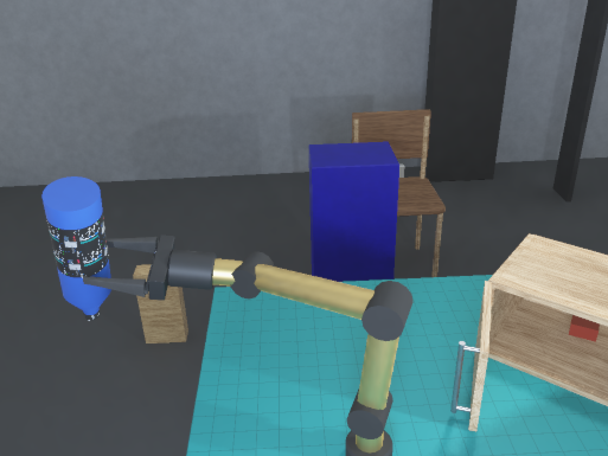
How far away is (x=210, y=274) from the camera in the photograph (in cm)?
103.5

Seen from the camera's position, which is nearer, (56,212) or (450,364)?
(56,212)

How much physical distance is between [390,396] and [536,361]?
40.0 cm

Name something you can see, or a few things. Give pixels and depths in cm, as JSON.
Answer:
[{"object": "block", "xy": [583, 328], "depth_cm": 124.8}, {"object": "bottle", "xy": [78, 241], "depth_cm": 95.8}]

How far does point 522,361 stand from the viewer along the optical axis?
3.940 ft

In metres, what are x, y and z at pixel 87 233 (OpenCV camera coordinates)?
(-0.357, 0.010, 0.957)

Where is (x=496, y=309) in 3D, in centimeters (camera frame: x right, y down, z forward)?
(39.9, 17.0, 121.1)

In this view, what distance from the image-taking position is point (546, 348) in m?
1.234

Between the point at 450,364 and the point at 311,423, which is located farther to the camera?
the point at 450,364

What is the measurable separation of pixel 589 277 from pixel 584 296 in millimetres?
73

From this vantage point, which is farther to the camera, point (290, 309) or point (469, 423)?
point (290, 309)

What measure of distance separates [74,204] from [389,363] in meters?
0.554

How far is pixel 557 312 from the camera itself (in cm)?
134.4

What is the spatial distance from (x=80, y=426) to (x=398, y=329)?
75.92 inches

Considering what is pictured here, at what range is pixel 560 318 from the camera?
4.344ft

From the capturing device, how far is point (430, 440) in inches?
41.30

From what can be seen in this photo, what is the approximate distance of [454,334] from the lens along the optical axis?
1304 mm

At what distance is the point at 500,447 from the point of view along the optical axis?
3.383 ft
